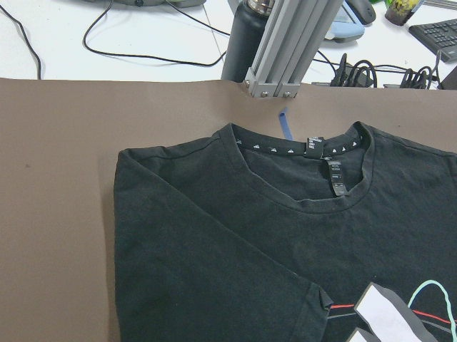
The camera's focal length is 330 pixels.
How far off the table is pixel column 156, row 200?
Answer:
It's 1.9 cm up.
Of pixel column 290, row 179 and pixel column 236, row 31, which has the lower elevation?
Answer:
Pixel column 290, row 179 is lower.
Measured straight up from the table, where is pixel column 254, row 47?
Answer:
It's 4.6 cm up.
